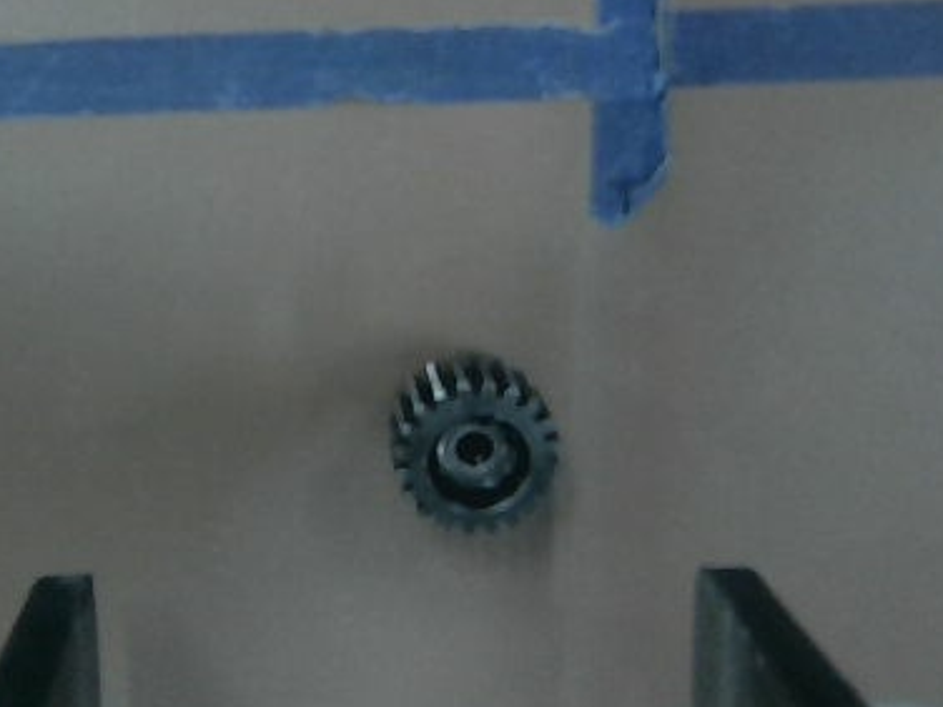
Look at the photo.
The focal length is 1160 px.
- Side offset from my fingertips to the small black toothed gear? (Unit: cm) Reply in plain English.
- 1cm to the right to line up with the small black toothed gear.
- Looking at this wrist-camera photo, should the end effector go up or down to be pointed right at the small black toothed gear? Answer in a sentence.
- Go up to aim at the small black toothed gear.
